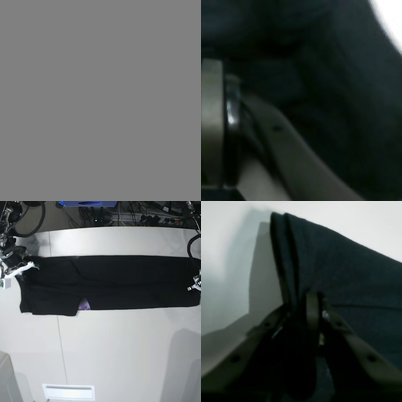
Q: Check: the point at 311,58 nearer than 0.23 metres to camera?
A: Yes.
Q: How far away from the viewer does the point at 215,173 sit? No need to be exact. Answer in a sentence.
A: The point at 215,173 lies at roughly 0.09 metres from the camera.
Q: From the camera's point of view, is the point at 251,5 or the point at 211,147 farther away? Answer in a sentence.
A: Of the point at 211,147 and the point at 251,5, the more remote from the camera is the point at 251,5.
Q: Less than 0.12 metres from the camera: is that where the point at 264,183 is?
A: Yes.
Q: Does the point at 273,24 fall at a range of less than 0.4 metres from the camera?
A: Yes.
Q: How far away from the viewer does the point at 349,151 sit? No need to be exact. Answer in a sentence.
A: The distance from the camera to the point at 349,151 is 0.17 metres.
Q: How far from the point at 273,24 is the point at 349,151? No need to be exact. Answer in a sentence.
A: The real-world distance between the point at 349,151 and the point at 273,24 is approximately 0.08 metres.
